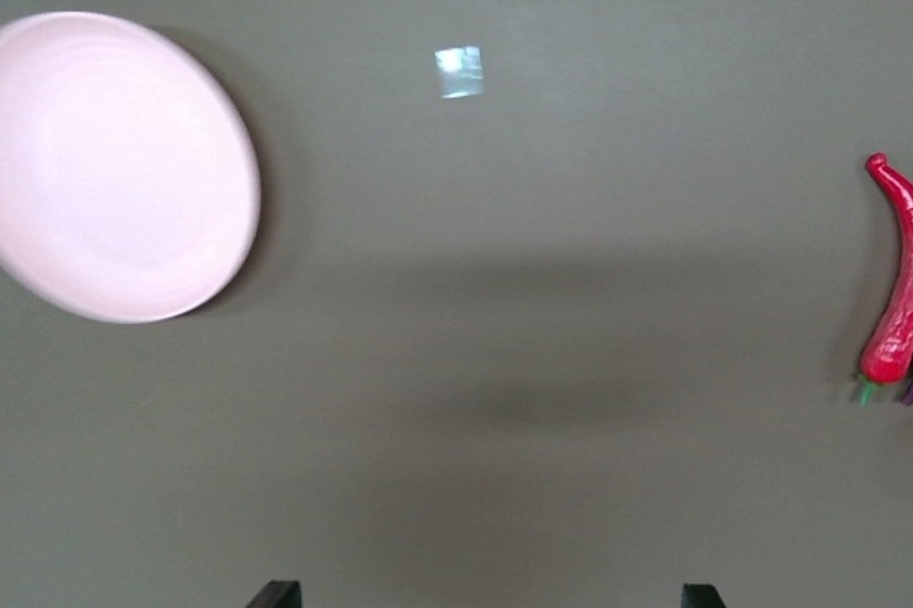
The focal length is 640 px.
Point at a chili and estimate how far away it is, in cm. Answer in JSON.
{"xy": [902, 283], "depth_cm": 44.0}
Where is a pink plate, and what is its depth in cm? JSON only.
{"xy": [116, 169], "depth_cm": 44.4}
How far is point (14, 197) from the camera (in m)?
0.447
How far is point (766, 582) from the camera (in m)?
0.536
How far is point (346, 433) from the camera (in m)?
0.506
